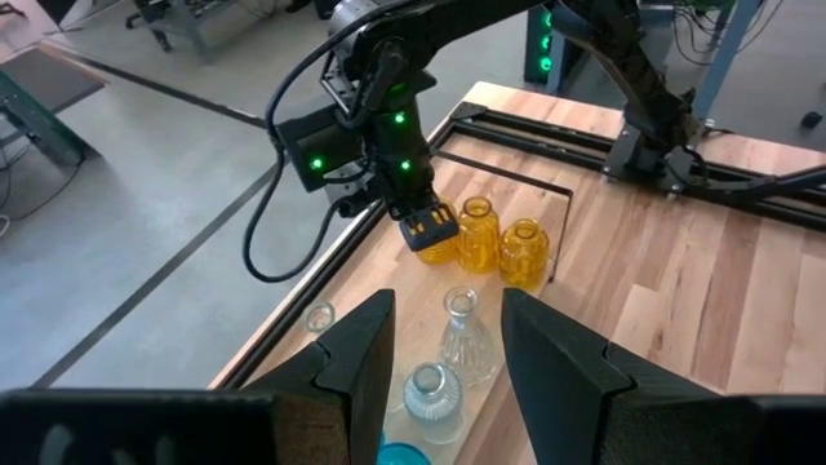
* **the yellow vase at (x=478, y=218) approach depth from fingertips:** 39.8 cm
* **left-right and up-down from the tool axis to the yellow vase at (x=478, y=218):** 6.6 cm right, 10.2 cm down
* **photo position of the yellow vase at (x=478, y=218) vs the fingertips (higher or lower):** higher
